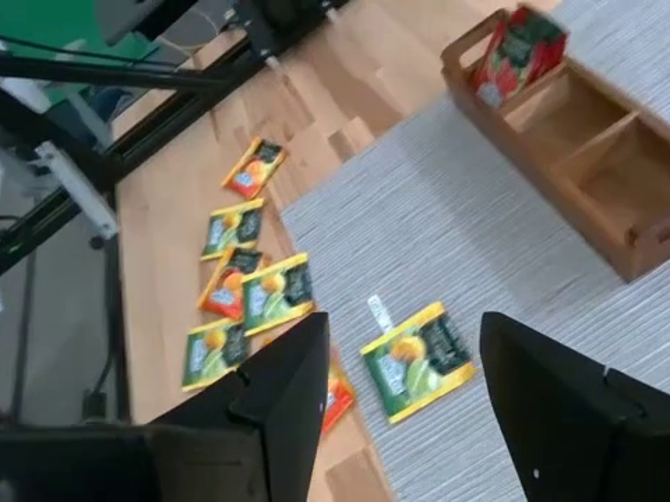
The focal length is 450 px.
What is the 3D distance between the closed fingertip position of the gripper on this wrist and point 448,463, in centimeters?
23.7

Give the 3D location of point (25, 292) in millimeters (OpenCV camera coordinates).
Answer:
(-1684, 225, 2593)

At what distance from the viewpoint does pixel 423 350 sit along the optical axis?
0.342 meters

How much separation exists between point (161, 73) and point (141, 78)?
0.091 feet

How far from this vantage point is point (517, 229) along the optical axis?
35.2 cm

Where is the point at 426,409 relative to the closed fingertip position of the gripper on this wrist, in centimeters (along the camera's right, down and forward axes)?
(4.8, 9.7, 21.7)

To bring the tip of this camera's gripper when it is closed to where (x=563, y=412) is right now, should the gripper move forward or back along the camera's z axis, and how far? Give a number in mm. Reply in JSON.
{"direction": "back", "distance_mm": 41}

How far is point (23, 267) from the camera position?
2748 millimetres

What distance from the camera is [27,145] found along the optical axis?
2.106 feet

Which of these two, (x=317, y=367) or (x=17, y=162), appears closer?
(x=317, y=367)

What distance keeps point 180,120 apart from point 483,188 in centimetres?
49.1

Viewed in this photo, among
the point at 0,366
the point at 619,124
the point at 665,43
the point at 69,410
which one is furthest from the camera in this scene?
the point at 0,366

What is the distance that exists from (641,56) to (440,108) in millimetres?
179

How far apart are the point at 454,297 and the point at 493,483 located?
5.25 inches

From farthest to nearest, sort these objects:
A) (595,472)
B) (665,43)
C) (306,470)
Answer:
1. (665,43)
2. (306,470)
3. (595,472)

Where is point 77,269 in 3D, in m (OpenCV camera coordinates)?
(-1.314, 0.096, 2.417)

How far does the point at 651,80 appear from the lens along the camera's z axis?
1.146 feet

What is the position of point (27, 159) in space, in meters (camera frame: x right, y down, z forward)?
(-1.319, -0.394, 2.040)

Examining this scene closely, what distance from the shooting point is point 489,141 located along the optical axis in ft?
1.325

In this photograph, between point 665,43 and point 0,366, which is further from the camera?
point 0,366

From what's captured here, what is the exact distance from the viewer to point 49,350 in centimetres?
220.2

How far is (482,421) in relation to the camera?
30.1 centimetres

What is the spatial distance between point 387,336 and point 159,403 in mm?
252

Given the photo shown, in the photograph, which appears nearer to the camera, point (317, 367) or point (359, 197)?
point (317, 367)

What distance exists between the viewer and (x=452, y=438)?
30.6 cm

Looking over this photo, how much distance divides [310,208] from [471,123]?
183 millimetres

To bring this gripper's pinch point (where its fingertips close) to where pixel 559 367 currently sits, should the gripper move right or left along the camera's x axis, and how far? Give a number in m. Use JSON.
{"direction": "right", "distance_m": 0.018}
